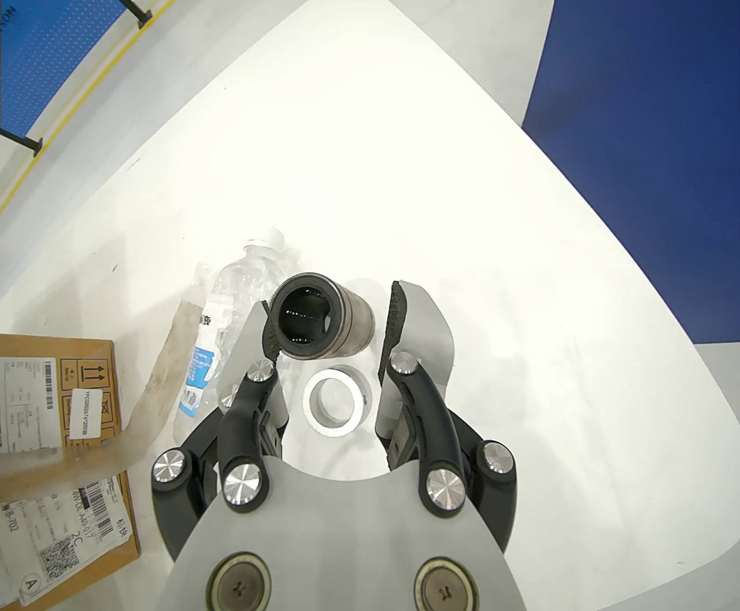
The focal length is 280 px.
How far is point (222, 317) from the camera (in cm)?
20.5
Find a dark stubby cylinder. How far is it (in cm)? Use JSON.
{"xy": [317, 319], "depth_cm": 18.5}
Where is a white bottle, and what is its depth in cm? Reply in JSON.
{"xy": [250, 280], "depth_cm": 21.6}
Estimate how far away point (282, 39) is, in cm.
31.2
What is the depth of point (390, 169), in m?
0.24
